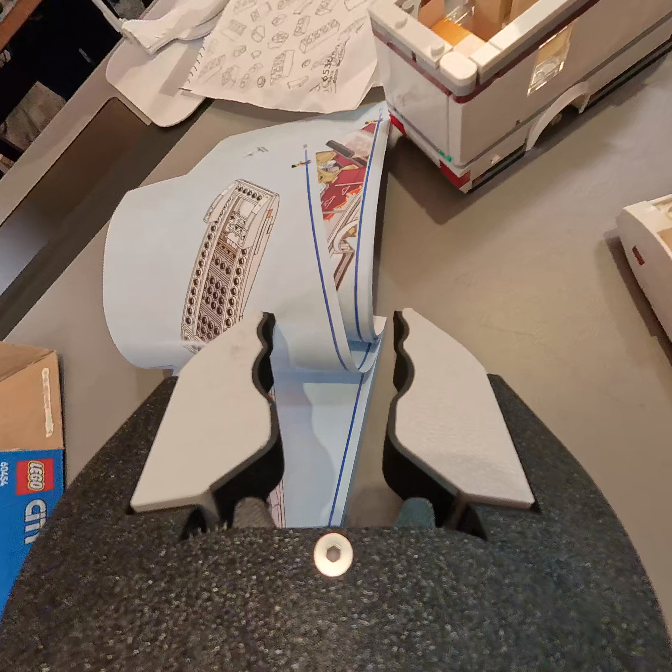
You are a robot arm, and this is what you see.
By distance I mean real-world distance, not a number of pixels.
From the spot at (x=302, y=500) to the spot at (x=233, y=294) it is 10.5 centimetres.
In this image, the depth of the light blue instruction booklet seen at (x=201, y=244) is roughly 16.3 centimetres.
Measured from the camera, the spot at (x=482, y=29) sits behind the van seen at (x=511, y=79) by 3.0 centimetres.
The photo places the spot at (x=302, y=226) at a depth of 15.0 centimetres.
